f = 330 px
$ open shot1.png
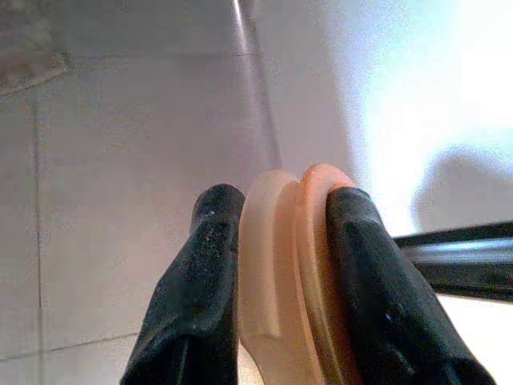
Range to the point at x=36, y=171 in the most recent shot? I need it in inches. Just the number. 25.4
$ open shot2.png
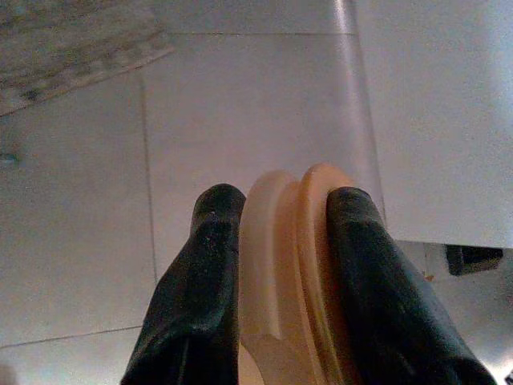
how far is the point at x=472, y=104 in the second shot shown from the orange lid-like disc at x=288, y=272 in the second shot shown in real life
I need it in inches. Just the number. 20.9
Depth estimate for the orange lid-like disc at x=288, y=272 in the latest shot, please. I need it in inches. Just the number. 2.9
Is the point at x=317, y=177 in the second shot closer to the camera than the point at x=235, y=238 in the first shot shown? no
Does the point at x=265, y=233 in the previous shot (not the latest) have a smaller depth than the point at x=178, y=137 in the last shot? yes
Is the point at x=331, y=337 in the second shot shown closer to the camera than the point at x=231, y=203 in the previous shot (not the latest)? yes
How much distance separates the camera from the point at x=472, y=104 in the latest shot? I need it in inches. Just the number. 18.9
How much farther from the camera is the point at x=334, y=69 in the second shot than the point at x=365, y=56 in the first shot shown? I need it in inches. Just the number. 14.2
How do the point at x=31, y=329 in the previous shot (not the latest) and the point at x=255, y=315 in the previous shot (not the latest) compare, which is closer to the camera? point at x=255, y=315 in the previous shot (not the latest)
